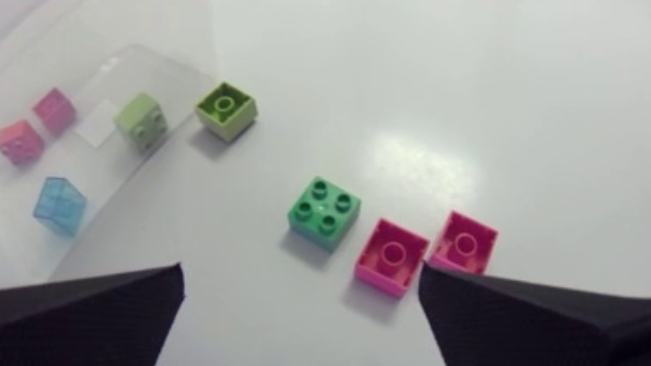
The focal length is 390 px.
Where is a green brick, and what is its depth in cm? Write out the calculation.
Pixel: (325, 209)
Edges: (298, 198), (349, 227)
Size in the image = √((349 - 298)² + (227 - 198)²) = 59 px
Actual size ≈ 3.3 cm
Depth = focal length · actual size / size in the image = 390 · 3.3 / 59 = 21.8 cm
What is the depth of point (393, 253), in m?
0.210
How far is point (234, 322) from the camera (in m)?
0.209
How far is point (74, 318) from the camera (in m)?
0.053
